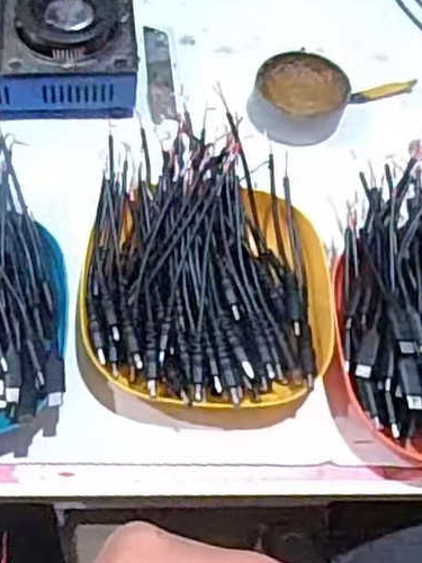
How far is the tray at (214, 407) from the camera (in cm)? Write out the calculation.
Edge pixels: (77, 312), (336, 312)
Physical span ≈ 15.1 cm
Span in pixels = 336 - 77 = 259 px
Focal length ≈ 750 px
Depth = focal length × physical span / span in pixels = 750 × 15.1 / 259 = 43.7 cm
